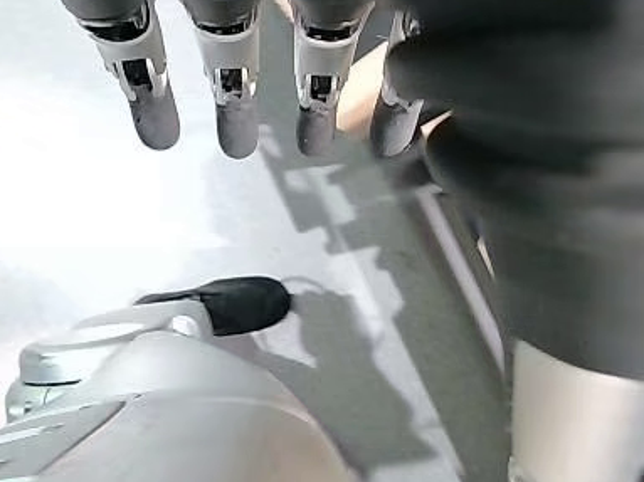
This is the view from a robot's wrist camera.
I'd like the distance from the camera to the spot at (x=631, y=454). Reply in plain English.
The depth is 7.6 cm.
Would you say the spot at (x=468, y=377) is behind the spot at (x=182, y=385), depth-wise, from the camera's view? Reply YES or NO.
YES.
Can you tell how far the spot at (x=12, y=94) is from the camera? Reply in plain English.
The depth is 69.0 cm.
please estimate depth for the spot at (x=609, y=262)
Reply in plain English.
About 6.7 cm.
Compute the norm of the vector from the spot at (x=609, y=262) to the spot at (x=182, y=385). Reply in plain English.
Best guess: 16.0 cm.
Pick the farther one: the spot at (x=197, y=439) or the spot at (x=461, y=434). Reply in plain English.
That's the spot at (x=461, y=434).
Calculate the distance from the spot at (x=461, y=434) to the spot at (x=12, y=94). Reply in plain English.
Straight line: 73.0 cm.
